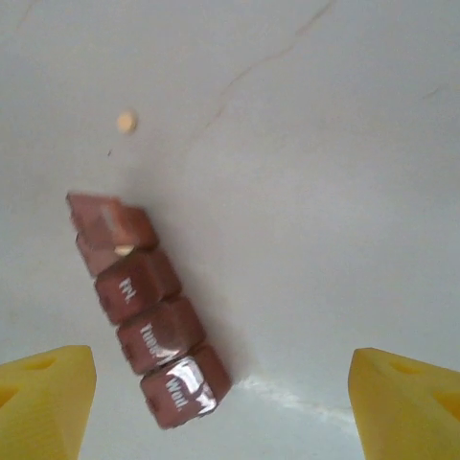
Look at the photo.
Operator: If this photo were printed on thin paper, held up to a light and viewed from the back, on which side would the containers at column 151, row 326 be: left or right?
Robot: right
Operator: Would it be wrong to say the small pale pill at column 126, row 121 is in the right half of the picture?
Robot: yes
